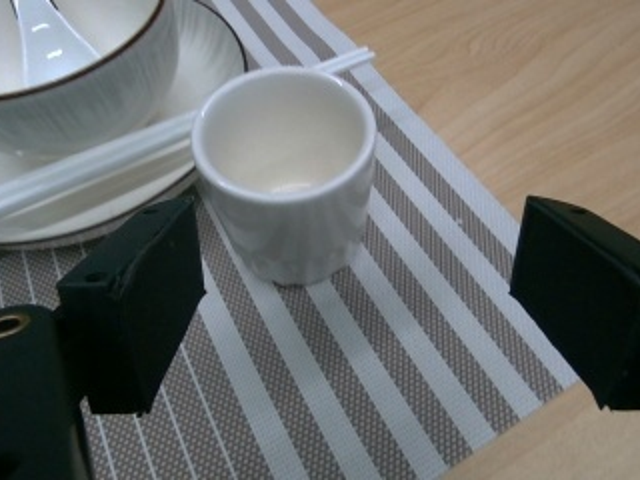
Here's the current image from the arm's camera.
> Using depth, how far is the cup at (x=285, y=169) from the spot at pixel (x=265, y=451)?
About 118 millimetres
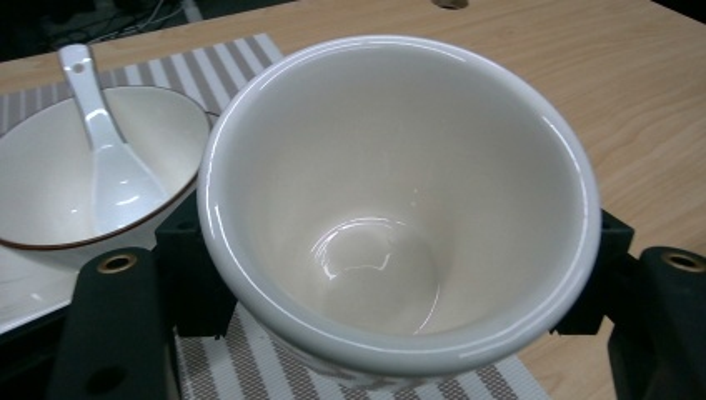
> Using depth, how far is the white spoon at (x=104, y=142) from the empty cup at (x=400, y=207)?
About 192 millimetres
